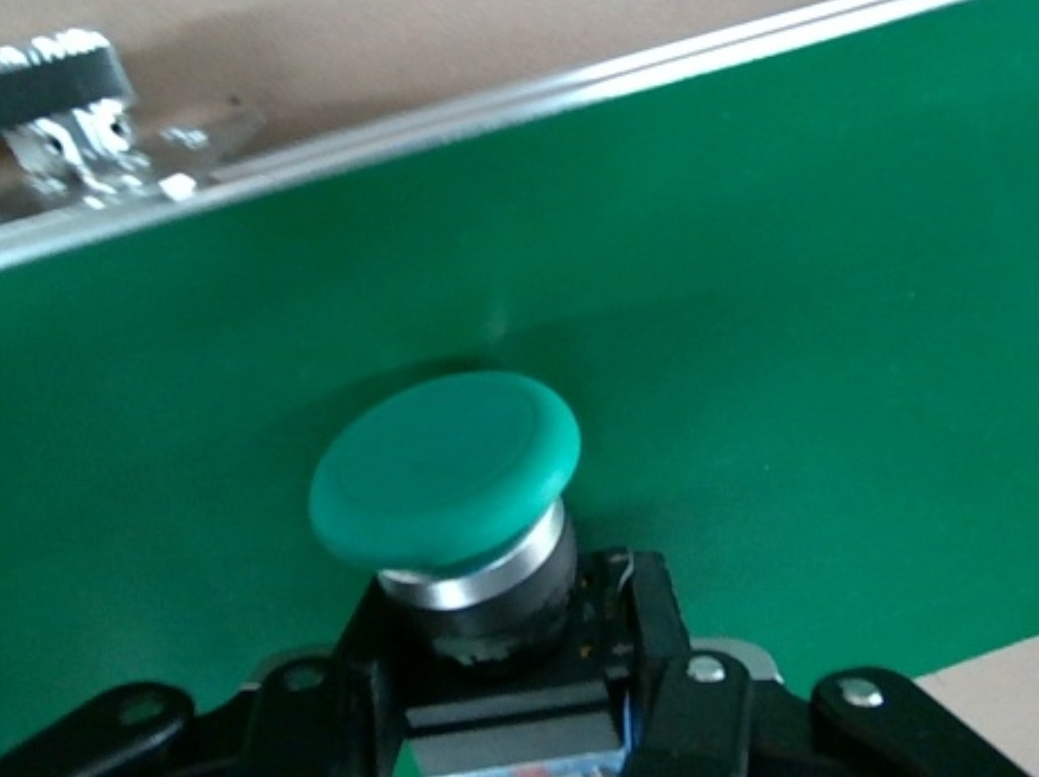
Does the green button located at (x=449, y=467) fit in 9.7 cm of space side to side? Yep
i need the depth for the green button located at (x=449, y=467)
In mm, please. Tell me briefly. The distance from the camera to the green button located at (x=449, y=467) is 127 mm.
